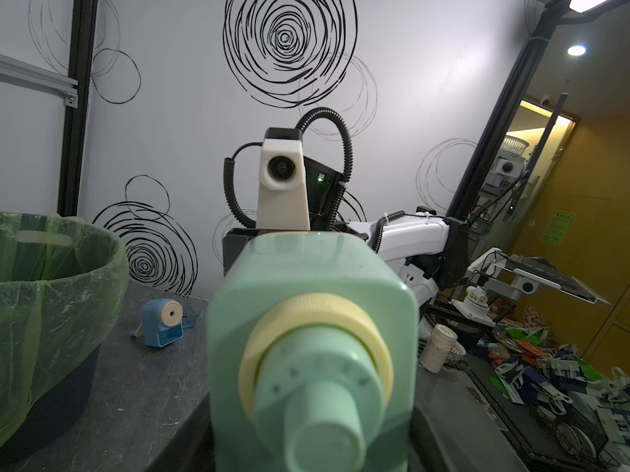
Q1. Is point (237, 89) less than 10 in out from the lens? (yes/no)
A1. no

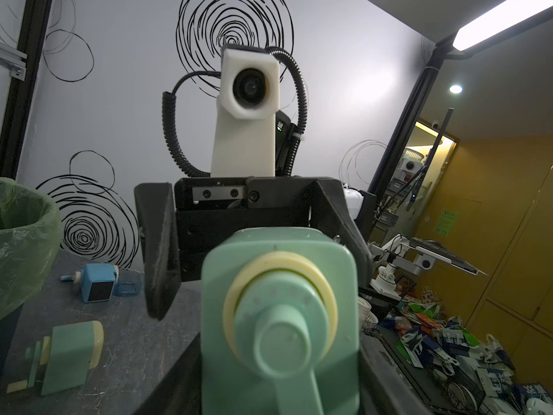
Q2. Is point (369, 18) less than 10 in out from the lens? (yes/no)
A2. no

